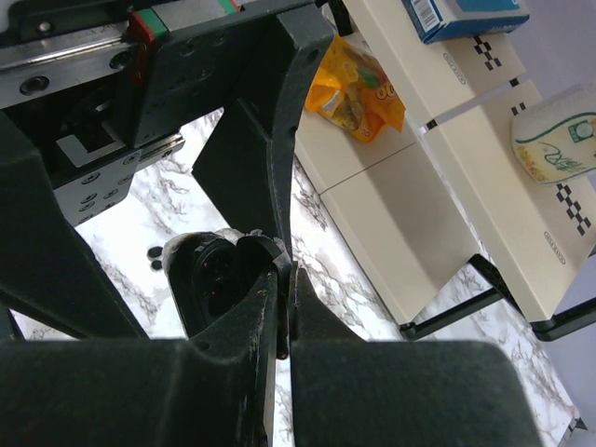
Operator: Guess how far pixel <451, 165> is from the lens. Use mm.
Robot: Pixel <451, 165> sits about 373 mm away.
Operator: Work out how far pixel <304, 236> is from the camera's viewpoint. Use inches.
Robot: The camera is 21.0 in from pixel <304, 236>.
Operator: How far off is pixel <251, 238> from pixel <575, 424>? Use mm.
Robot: About 902 mm, straight-line.
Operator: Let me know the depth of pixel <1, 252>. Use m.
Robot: I'd estimate 0.075 m.
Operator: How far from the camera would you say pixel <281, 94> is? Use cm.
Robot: Somewhere near 12.2 cm.
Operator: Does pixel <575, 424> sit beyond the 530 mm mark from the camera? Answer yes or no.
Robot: Yes
